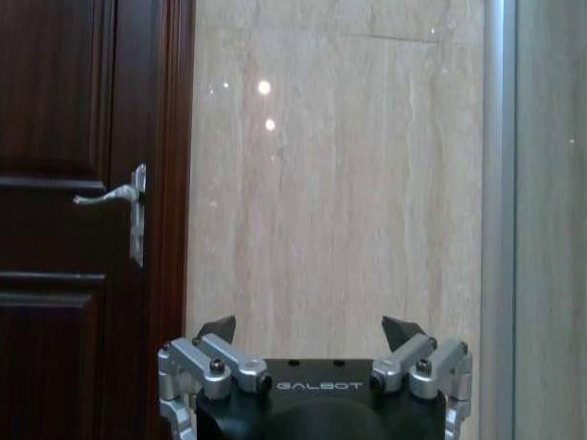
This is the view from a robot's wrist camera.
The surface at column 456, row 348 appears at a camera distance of 14.6cm.
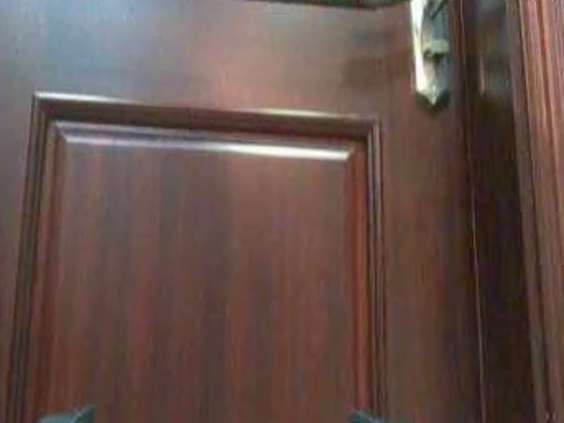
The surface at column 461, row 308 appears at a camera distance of 70.6cm.
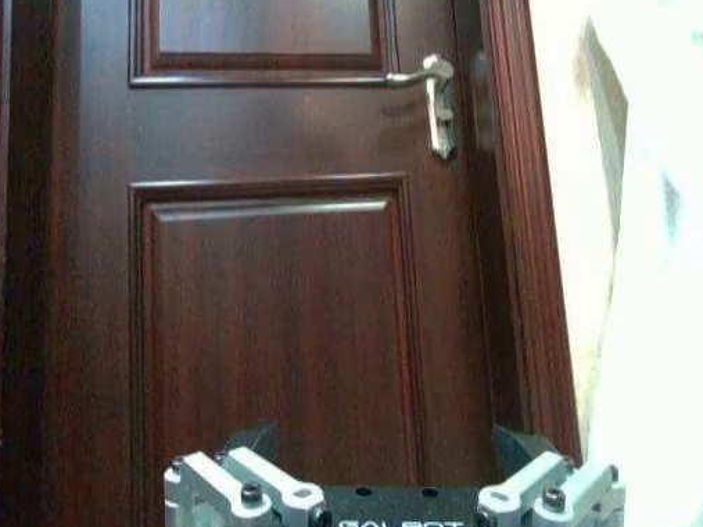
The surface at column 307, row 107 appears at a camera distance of 78.6cm.
